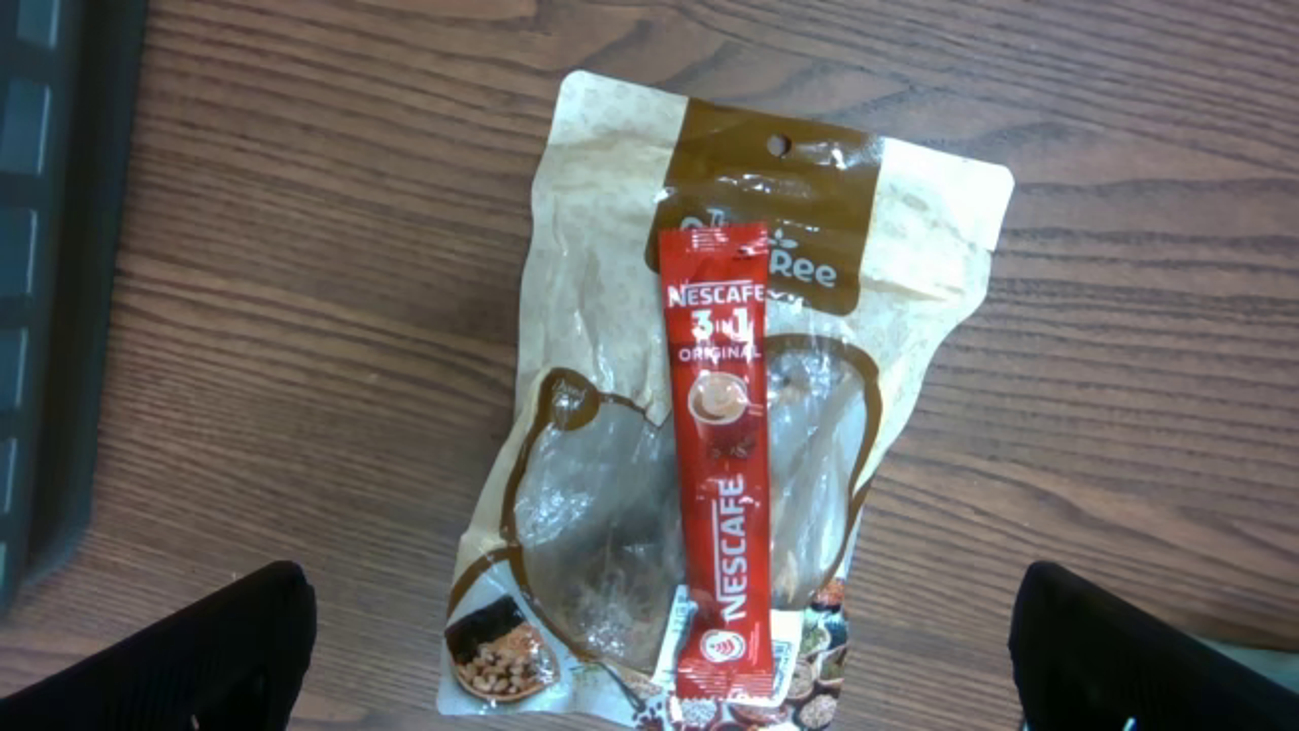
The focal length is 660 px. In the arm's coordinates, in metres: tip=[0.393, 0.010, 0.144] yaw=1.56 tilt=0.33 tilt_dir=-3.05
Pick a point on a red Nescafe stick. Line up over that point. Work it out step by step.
Red Nescafe stick: at (711, 256)
Going straight down, the gripper lands at: (662, 422)
Offset right in the image ≈ 0.014 m
Offset up in the image ≈ 0.053 m
Image right, in the arm's axes = (cos(yaw), sin(yaw)) = (cos(1.56), sin(1.56)) = (0.011, 1.000)
Image up, in the arm's axes = (-sin(yaw), cos(yaw)) = (-1.000, 0.011)
Move = offset right × image right + offset up × image up = 0.014 × (0.011, 1.000) + 0.053 × (-1.000, 0.011) = (-0.053, 0.015) m
Target = tip + move = (0.393, 0.010) + (-0.053, 0.015) = (0.340, 0.025) m
Length of the move = √((-0.053)² + 0.015²) = 0.055 m
Already lined up (within 0.02 m)? 0.055 ≥ 0.02, so no
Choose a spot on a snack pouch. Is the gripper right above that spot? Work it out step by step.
Snack pouch: at (877, 210)
Going straight down, the gripper lands at: (662, 422)
Offset right in the image ≈ 0.069 m
Offset up in the image ≈ 0.070 m
Image right, in the arm's axes = (cos(yaw), sin(yaw)) = (cos(1.56), sin(1.56)) = (0.011, 1.000)
Image up, in the arm's axes = (-sin(yaw), cos(yaw)) = (-1.000, 0.011)
Move = offset right × image right + offset up × image up = 0.069 × (0.011, 1.000) + 0.070 × (-1.000, 0.011) = (-0.069, 0.070) m
Target = tip + move = (0.393, 0.010) + (-0.069, 0.070) = (0.324, 0.080) m
Length of the move = √((-0.069)² + 0.070²) = 0.098 m
Lined up (within 0.02 m)? 0.098 ≥ 0.02, so no
